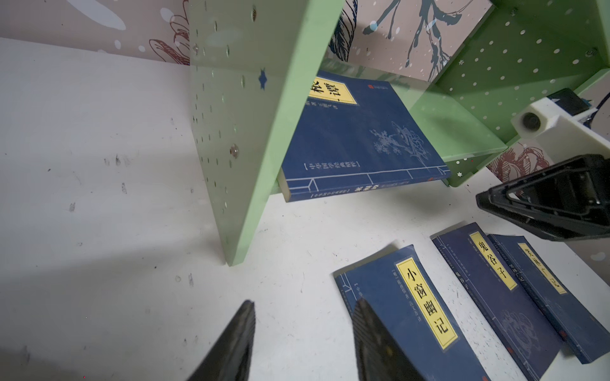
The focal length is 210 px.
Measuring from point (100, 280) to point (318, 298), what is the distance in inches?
7.56

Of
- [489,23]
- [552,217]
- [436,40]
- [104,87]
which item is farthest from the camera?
[436,40]

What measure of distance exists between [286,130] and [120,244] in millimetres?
195

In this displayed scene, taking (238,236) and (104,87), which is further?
(104,87)

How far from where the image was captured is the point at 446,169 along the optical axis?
0.215 meters

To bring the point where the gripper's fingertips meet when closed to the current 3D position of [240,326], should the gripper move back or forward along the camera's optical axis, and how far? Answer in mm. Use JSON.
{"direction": "back", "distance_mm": 18}

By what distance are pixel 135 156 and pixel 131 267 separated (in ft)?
0.406

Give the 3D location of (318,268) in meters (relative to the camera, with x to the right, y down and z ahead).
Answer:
(0.017, 0.090, 0.249)

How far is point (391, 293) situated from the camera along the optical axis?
253 millimetres

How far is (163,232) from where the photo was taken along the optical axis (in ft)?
0.689

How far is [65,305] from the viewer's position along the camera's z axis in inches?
6.17

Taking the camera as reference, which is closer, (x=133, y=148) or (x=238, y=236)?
(x=238, y=236)

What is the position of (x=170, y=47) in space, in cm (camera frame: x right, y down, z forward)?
(-23.4, -22.7, 37.6)

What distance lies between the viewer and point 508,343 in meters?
0.279

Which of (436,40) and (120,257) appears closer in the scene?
(120,257)

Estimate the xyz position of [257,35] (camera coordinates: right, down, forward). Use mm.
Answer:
(-21, -61, 93)

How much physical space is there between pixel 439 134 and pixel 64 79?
0.500 metres

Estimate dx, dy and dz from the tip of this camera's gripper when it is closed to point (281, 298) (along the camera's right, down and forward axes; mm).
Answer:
(-22, 55, 121)

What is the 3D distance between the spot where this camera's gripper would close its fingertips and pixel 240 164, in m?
0.087

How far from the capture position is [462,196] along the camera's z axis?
1.589ft

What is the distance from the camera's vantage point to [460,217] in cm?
43.0

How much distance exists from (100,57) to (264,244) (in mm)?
364

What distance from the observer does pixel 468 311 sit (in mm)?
294

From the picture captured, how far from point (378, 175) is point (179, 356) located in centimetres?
20.0

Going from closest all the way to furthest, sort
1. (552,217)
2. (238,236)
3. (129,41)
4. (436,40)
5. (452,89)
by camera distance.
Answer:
(238,236)
(552,217)
(129,41)
(452,89)
(436,40)

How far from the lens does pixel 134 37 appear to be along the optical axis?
0.345m

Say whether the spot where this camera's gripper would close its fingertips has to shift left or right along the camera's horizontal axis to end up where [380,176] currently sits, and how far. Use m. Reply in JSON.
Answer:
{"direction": "right", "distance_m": 0.059}
